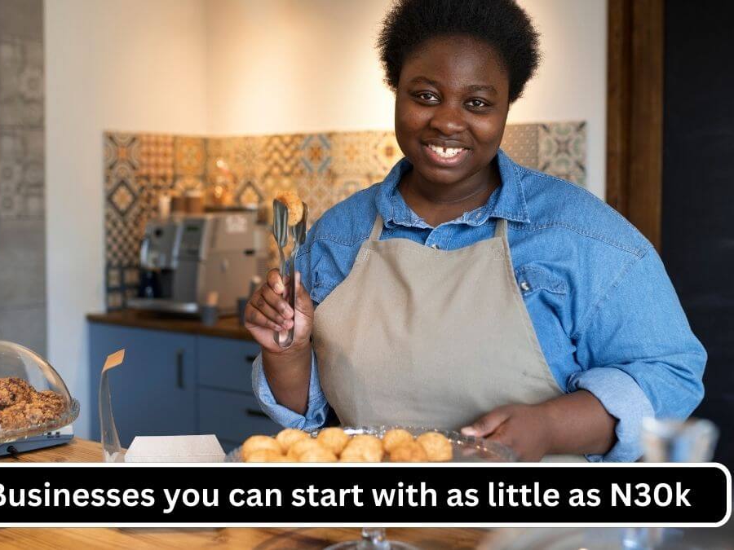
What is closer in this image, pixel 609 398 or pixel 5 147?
pixel 609 398

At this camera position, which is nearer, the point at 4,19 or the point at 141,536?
the point at 141,536

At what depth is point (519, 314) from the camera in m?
1.57

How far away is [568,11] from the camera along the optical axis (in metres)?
3.44

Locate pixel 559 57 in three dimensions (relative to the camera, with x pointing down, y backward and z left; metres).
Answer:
(-0.77, -3.48, -0.68)

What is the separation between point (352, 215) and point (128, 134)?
2.55 m

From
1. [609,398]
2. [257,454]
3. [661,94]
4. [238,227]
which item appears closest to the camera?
[257,454]

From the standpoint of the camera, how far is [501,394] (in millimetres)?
1554

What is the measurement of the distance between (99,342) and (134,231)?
1.70 ft

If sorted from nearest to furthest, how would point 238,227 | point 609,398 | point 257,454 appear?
point 257,454 → point 609,398 → point 238,227

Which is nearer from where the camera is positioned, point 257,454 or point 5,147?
point 257,454

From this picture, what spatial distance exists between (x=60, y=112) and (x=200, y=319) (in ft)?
3.21

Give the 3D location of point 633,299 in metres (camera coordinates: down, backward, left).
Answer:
(0.04, -1.55, -0.42)

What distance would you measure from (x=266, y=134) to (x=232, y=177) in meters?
0.27

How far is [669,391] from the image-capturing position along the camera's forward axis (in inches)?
59.8

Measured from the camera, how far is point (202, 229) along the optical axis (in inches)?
153

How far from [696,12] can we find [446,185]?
6.27ft

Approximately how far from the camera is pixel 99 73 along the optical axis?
3.99 meters

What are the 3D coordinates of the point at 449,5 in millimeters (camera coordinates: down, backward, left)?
(-448, -1632, -137)

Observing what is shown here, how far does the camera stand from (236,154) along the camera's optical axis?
4443 millimetres

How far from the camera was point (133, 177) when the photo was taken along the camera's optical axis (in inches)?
164

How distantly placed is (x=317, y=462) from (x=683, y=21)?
2636 millimetres

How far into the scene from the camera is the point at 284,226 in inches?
51.8
